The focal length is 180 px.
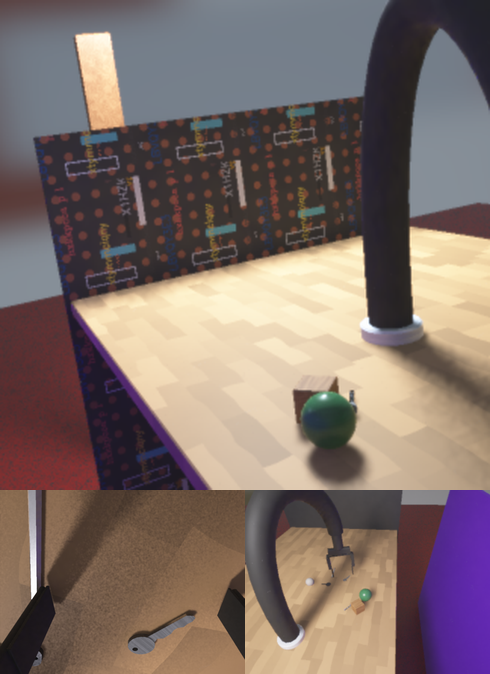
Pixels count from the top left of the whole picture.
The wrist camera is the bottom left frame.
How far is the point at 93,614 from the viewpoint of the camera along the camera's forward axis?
0.376ft

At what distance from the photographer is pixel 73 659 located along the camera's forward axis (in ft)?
0.462

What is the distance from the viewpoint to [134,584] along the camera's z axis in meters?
0.102

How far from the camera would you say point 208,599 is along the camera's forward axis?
10.8 cm

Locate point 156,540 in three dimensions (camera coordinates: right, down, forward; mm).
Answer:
(17, -20, 88)

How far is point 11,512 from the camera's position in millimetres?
81

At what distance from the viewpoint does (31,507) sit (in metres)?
0.076

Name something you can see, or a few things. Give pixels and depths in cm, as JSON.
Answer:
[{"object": "key", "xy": [148, 640], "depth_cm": 12.4}]

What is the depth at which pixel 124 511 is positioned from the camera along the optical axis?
0.265 feet

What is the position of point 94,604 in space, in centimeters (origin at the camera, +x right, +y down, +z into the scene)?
(-1.7, 1.4, 11.0)

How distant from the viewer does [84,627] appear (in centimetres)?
12.2

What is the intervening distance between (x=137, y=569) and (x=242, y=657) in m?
0.113
